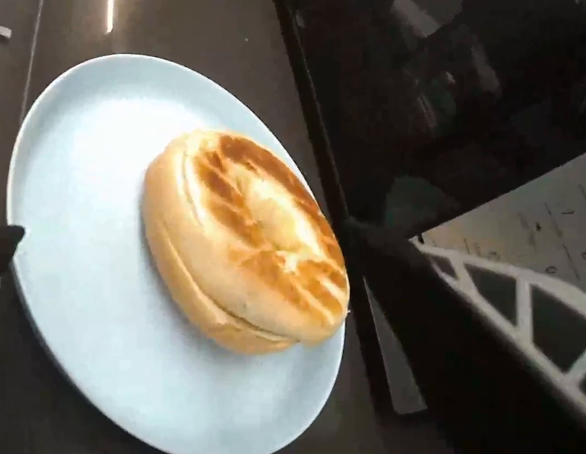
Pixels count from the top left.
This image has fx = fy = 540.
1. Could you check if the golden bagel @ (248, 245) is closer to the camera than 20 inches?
Yes
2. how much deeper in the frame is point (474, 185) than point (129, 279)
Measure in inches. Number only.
3.0
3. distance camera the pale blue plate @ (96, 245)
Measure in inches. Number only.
8.3
